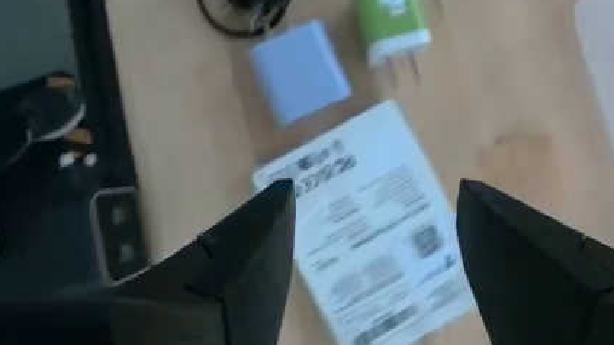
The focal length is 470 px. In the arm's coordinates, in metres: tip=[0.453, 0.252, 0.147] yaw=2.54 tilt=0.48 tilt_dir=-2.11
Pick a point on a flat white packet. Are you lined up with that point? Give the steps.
Flat white packet: at (365, 226)
Going straight down, the gripper lands at: (370, 194)
Offset right in the picture ≈ -0.002 m
Offset up in the picture ≈ -0.016 m
Picture right, in the arm's axes = (cos(yaw), sin(yaw)) = (cos(2.54), sin(2.54)) = (-0.824, 0.566)
Picture up, in the arm's axes = (-sin(yaw), cos(yaw)) = (-0.566, -0.824)
Move = offset right · picture right + offset up · picture up = -0.002 · (-0.824, 0.566) + (-0.016) · (-0.566, -0.824) = (0.011, 0.012) m
Goal = tip + move = (0.453, 0.252) + (0.011, 0.012) = (0.464, 0.264) m
Length of the move = √(0.011² + 0.012²) = 0.016 m
Lined up (within 0.02 m)? 0.016 < 0.02, so yes
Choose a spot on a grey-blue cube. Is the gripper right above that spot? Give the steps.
Grey-blue cube: at (299, 68)
Going straight down, the gripper lands at: (370, 194)
Offset right in the picture ≈ -0.034 m
Offset up in the picture ≈ 0.062 m
Picture right, in the arm's axes = (cos(yaw), sin(yaw)) = (cos(2.54), sin(2.54)) = (-0.824, 0.566)
Picture up, in the arm's axes = (-sin(yaw), cos(yaw)) = (-0.566, -0.824)
Move = offset right · picture right + offset up · picture up = -0.034 · (-0.824, 0.566) + 0.062 · (-0.566, -0.824) = (-0.007, -0.070) m
Goal = tip + move = (0.453, 0.252) + (-0.007, -0.070) = (0.446, 0.182) m
Length of the move = √((-0.007)² + (-0.070)²) = 0.070 m
Lined up (within 0.02 m)? 0.070 ≥ 0.02, so no
